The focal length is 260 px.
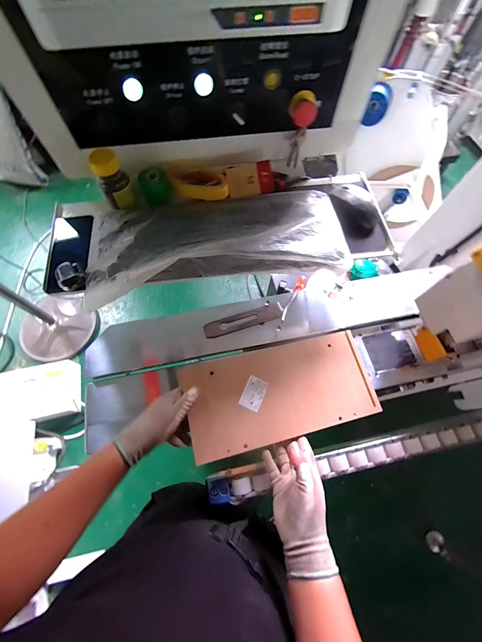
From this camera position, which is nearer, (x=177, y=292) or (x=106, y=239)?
(x=106, y=239)

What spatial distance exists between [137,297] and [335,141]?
53.03 inches

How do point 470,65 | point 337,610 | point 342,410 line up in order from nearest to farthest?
point 337,610 → point 342,410 → point 470,65

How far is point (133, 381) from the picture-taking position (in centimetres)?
56.5

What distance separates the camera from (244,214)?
19.06 inches

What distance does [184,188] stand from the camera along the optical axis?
49.3 centimetres

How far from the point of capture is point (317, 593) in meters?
0.314

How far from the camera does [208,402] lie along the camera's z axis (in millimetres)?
482

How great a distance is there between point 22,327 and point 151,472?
1.006m

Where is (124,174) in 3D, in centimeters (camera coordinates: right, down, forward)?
(-21.2, -26.5, 47.0)

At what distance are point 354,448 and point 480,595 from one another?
147.5cm

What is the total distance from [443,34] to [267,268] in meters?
1.996

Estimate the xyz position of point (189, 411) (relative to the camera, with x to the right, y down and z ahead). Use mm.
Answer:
(-92, 164, 469)

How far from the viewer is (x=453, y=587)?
1.278 metres

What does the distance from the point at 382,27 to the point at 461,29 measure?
1898mm

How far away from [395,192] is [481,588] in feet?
6.298

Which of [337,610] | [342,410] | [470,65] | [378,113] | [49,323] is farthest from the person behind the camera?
[470,65]

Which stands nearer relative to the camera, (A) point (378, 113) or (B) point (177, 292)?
(A) point (378, 113)

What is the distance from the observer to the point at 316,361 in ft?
1.743

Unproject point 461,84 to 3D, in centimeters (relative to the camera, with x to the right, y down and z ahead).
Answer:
(138.6, -148.9, 163.0)

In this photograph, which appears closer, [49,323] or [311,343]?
[311,343]

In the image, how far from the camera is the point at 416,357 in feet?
1.876

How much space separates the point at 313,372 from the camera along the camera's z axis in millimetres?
520
